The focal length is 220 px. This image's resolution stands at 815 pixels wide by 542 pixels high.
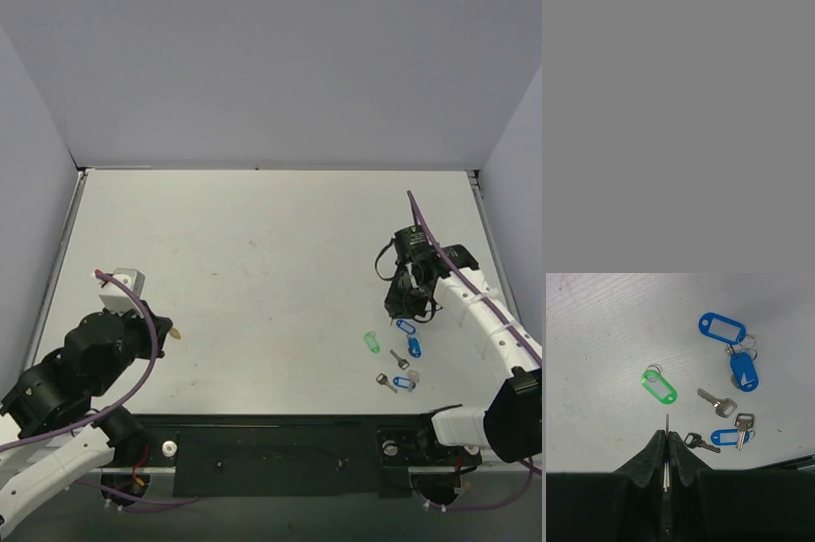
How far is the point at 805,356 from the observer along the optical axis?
0.236m

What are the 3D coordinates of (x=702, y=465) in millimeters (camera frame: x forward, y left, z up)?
(87, -8, -23)

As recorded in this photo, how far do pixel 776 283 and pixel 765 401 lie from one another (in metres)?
0.123

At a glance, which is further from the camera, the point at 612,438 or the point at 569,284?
the point at 612,438

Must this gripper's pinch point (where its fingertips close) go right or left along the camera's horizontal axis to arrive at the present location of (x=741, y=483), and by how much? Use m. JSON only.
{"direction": "right", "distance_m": 0.018}

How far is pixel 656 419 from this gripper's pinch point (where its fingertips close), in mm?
130

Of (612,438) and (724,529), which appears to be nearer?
(724,529)

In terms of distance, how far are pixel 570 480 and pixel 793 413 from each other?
285 mm

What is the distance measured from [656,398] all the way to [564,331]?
0.122 meters

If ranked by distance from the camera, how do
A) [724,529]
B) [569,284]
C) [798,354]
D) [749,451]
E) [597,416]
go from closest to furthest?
[724,529]
[569,284]
[798,354]
[597,416]
[749,451]

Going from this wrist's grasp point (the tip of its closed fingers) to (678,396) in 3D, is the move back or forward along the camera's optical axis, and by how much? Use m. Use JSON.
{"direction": "forward", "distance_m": 0.112}

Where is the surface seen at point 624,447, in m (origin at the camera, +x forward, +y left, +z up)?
(0.301, 0.077, -0.055)

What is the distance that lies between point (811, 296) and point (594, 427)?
27.8 centimetres

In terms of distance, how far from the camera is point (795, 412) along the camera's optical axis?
0.271m

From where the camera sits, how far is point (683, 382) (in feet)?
0.827

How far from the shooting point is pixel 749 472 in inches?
1.35

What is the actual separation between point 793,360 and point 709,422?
116 millimetres

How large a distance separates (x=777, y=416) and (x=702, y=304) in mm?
160

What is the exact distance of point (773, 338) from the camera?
0.227 meters

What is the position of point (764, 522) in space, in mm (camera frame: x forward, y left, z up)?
(30, -11, -15)

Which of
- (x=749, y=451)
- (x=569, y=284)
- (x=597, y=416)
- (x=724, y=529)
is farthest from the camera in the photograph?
(x=749, y=451)

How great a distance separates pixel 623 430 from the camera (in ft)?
0.939

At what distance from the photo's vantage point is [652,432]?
288 mm

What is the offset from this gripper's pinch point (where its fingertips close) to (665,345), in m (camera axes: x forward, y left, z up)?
(0.082, 0.007, 0.083)

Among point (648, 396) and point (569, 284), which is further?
point (648, 396)

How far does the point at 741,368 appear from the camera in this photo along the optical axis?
0.239 metres

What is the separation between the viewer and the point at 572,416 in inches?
10.85
